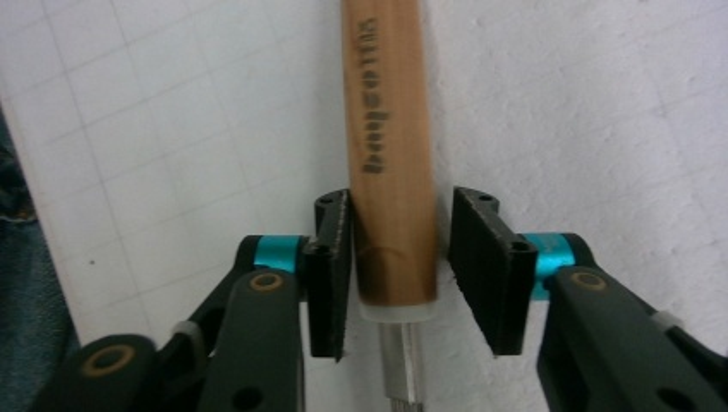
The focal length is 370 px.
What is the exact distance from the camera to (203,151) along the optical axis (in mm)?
118

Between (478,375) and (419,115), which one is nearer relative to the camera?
(419,115)

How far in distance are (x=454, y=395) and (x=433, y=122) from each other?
0.264 feet

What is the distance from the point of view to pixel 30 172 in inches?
4.94

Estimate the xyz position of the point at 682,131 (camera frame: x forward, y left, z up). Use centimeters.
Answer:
(10.1, -8.7, 2.0)

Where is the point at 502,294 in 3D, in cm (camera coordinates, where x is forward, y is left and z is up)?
(6.8, -2.5, -1.6)

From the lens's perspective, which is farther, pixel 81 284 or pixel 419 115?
pixel 81 284

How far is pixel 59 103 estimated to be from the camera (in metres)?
0.124

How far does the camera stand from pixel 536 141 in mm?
106

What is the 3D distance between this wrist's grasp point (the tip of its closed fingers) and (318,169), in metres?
0.029

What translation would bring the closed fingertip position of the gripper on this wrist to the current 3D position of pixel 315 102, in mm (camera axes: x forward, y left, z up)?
(1, 24, 38)

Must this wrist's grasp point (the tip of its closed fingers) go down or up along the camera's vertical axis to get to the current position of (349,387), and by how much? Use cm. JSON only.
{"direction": "down", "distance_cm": 4.9}

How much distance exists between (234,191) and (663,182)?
124 mm

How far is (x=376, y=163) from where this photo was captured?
3.28 inches

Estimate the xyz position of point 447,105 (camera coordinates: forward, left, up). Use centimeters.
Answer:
(10.9, -2.4, 2.9)

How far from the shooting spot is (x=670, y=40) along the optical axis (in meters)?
0.101

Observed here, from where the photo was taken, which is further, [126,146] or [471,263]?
[126,146]

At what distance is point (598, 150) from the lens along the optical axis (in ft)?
0.340

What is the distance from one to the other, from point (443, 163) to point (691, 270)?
7.3cm

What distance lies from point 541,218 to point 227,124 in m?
0.098

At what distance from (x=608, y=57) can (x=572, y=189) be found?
0.038m

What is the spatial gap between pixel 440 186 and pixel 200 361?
7.7 cm

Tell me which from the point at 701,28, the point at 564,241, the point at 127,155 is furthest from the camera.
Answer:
the point at 127,155

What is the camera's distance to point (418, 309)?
0.081m

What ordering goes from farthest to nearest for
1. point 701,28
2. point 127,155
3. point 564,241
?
point 127,155, point 701,28, point 564,241

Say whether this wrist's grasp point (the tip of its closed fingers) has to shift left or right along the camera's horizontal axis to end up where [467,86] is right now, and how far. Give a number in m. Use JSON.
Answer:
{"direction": "right", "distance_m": 0.021}

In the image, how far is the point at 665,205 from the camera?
0.102m
